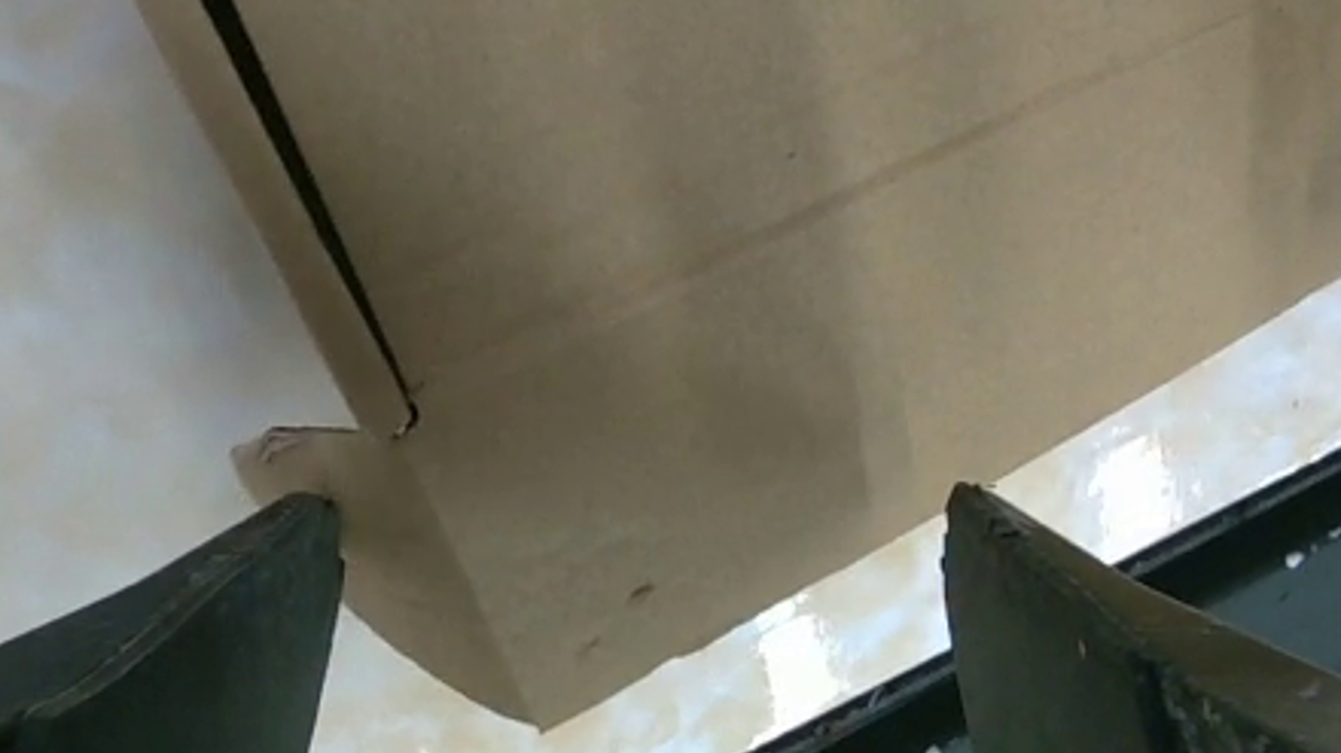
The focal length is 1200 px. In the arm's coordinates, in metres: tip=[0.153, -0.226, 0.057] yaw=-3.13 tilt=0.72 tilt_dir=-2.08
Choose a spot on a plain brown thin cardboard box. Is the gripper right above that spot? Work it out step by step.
Plain brown thin cardboard box: pixel (818, 59)
Where the gripper would land: (635, 521)
Error right in the image ~ 0.021 m
Error up in the image ~ 0.056 m
Image right, in the arm's axes = (cos(yaw), sin(yaw)) = (cos(-3.13), sin(-3.13)) = (-1.000, -0.012)
Image up, in the arm's axes = (-sin(yaw), cos(yaw)) = (0.012, -1.000)
Move = error right * image right + error up * image up = 0.021 * (-1.000, -0.012) + 0.056 * (0.012, -1.000) = (-0.020, -0.056) m
Goal = tip + move = (0.153, -0.226) + (-0.020, -0.056) = (0.133, -0.282) m
Length of the move = sqrt((-0.020)**2 + (-0.056)**2) = 0.059 m
Lined up (within 0.02 m)? 0.059 >= 0.02, so no
